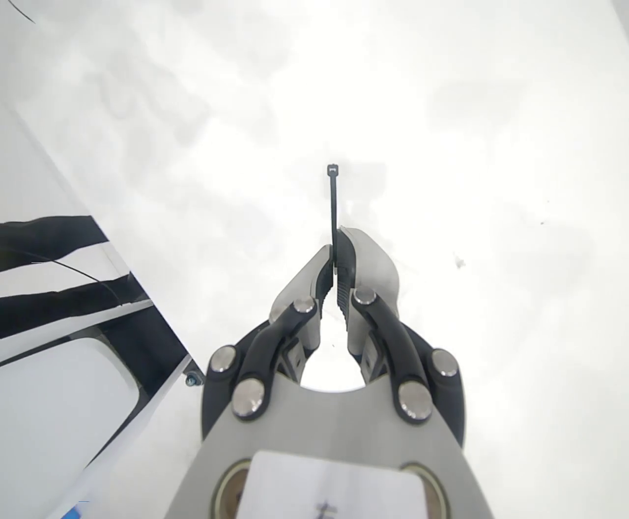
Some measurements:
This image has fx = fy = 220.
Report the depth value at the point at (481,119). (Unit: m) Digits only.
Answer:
0.204
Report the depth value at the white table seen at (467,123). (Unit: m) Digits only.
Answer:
0.207
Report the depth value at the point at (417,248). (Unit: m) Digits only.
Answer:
0.243
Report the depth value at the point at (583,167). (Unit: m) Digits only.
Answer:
0.196
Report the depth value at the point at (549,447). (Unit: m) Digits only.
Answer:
0.256
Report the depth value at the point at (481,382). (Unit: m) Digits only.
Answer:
0.259
